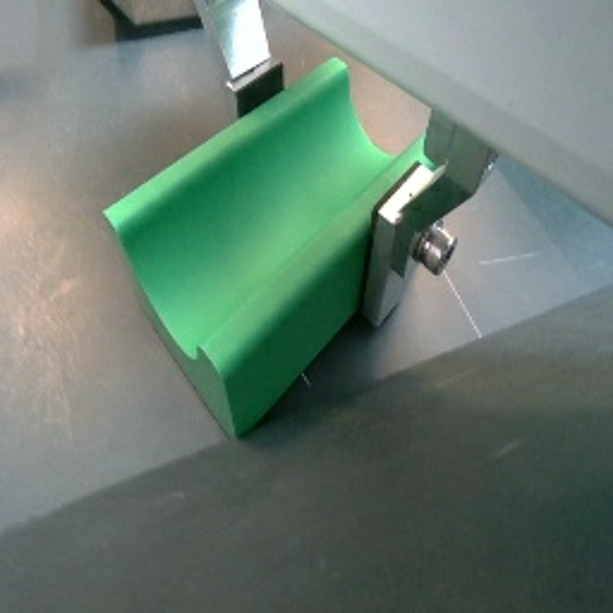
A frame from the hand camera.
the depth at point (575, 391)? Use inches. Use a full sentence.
Relative to the camera, point (575, 391) sits at a depth of 3.2 inches.

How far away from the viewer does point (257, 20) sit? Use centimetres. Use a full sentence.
The depth of point (257, 20) is 15.0 centimetres.

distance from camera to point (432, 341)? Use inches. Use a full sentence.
Looking through the camera, point (432, 341) is about 5.4 inches away.

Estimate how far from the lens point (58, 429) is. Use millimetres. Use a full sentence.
The camera is separated from point (58, 429) by 117 millimetres.

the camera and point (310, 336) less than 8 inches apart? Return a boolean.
true

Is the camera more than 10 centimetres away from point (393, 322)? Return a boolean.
true

